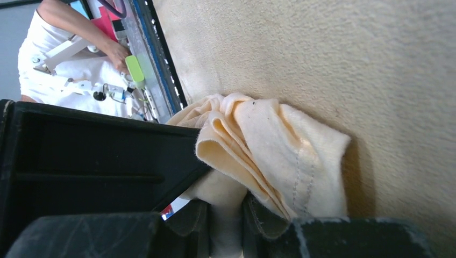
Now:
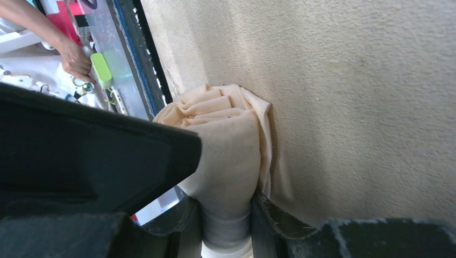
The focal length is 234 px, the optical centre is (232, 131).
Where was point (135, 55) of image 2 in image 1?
[157, 62]
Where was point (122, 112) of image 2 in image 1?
[153, 111]
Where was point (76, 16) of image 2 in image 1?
[113, 22]
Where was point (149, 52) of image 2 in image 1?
[167, 62]
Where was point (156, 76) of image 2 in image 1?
[174, 84]
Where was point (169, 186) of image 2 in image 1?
moved
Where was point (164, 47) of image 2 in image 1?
[177, 59]
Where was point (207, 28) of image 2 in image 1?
[205, 48]
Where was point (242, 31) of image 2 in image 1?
[232, 58]
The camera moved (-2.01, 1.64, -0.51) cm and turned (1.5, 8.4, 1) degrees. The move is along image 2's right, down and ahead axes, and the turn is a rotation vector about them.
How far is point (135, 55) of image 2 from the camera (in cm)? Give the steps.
Same point in image 1: (157, 62)
Lens distortion: small
Without the rotation = (157, 62) rotated by (-1.5, -8.4, -1) degrees = (117, 66)
Parallax in x = 117 - 135 = -18 px
Pixels from centre = 117 - 232 = -115 px
Depth = (focal length * move right - pixels from centre * move ahead) / parallax = (234 * (-2.01) - (-115) * (-0.51)) / (-18) = (-470.34 - 58.65) / (-18) = -528.99 / (-18) = 29.4 cm
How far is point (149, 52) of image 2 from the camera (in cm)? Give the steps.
Same point in image 1: (167, 62)
Lens distortion: small
Without the rotation = (167, 62) rotated by (-1.5, -8.4, -1) degrees = (128, 67)
Parallax in x = 128 - 149 = -21 px
Pixels from centre = 128 - 232 = -104 px
Depth = (focal length * move right - pixels from centre * move ahead) / parallax = (234 * (-2.01) - (-104) * (-0.51)) / (-21) = (-470.34 - 53.04) / (-21) = -523.38 / (-21) = 24.9 cm
